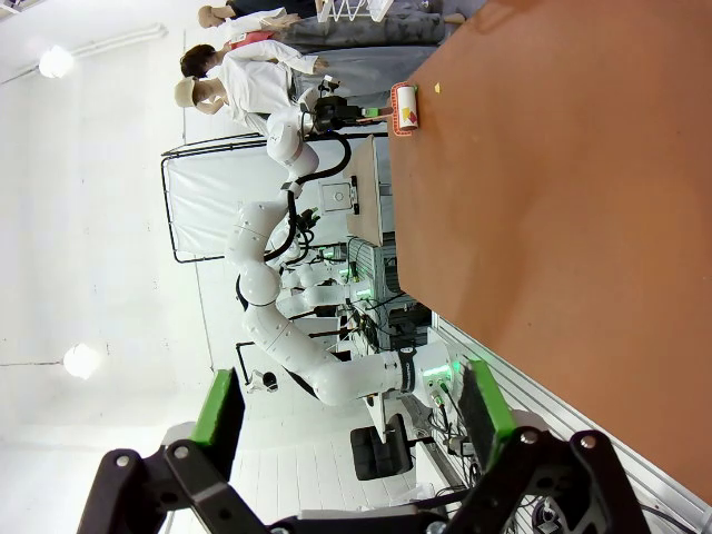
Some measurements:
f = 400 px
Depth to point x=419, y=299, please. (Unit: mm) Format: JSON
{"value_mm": 1082}
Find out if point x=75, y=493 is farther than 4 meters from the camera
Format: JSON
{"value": false}
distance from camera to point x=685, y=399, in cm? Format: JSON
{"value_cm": 27.2}
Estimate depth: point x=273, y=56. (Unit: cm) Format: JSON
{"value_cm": 163.3}
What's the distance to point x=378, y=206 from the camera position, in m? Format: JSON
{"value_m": 2.283}
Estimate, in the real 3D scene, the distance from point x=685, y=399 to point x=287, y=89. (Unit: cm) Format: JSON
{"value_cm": 185.4}
